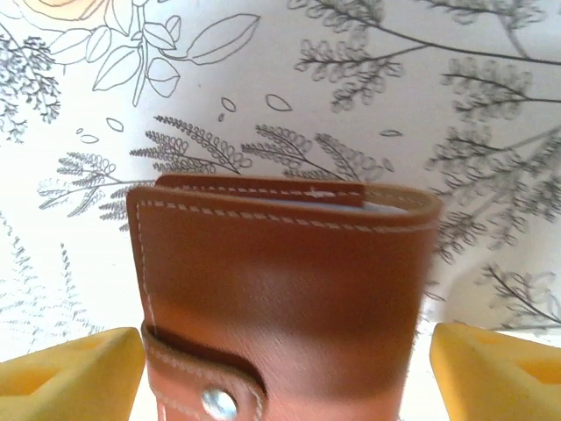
How far apart, point to point, are the point at (143, 351) and the card holder at pixel (280, 272)? (Unit: cm)
=> About 5.2 centimeters
Tell me if the point at (13, 118) is beyond 8 centimeters from the camera.
=> Yes
Please report the distance between the lens and the card holder at pixel (280, 272). (Unit: cm)
=> About 7.1 centimeters
Could you work out the distance between the point at (535, 189) and the point at (51, 134)? (Unit: cm)
=> About 13.5 centimeters
distance camera the point at (51, 134)
(Unit: cm)
=> About 10.2 centimeters
Distance of the point at (352, 39) from the lens? (Unit: cm)
=> About 7.9 centimeters
